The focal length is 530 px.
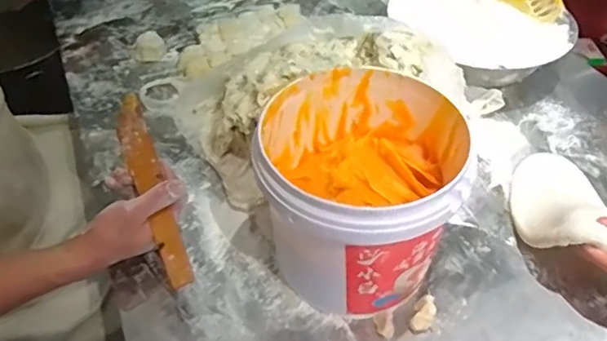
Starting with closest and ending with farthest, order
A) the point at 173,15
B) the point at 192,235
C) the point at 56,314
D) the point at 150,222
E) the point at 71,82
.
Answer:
the point at 150,222
the point at 192,235
the point at 56,314
the point at 71,82
the point at 173,15

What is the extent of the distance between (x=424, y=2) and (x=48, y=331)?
2.476 ft

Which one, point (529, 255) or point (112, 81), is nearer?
point (529, 255)

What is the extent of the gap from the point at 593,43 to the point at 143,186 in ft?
6.83

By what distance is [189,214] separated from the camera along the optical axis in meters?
0.67

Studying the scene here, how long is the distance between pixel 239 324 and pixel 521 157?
437 millimetres

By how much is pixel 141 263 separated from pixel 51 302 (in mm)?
203

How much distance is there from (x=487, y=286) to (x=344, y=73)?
285 millimetres

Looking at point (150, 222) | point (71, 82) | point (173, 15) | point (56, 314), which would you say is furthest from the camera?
point (173, 15)

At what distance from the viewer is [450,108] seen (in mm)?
536

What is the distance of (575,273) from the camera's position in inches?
24.04

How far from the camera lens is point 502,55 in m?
0.78

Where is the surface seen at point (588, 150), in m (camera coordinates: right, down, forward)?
(0.398, -0.028, 0.746)

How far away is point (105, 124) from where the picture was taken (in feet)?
2.64

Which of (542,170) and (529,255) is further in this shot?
(542,170)

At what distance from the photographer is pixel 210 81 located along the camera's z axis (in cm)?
80.0

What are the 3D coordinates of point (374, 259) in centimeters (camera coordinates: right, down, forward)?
(6.4, 8.0, 48.1)

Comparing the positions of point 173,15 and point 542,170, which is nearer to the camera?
point 542,170

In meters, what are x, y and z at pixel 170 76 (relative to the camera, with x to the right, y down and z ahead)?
(-0.218, -0.154, 0.875)

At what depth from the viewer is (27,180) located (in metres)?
0.72

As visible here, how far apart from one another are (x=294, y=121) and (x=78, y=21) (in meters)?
0.63

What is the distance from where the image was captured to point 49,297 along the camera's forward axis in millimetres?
723

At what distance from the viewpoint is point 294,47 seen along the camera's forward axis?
0.78 metres
